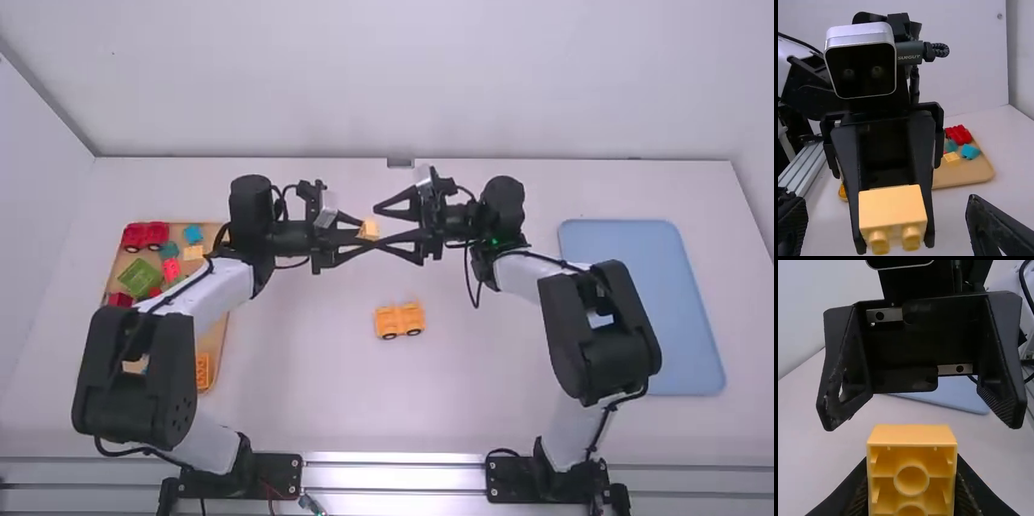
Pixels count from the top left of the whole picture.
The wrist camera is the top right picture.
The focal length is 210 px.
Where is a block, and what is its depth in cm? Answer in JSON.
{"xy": [892, 214], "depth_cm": 9.7}
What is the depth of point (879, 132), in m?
0.160
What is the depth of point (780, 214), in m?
0.074
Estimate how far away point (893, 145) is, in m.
0.167
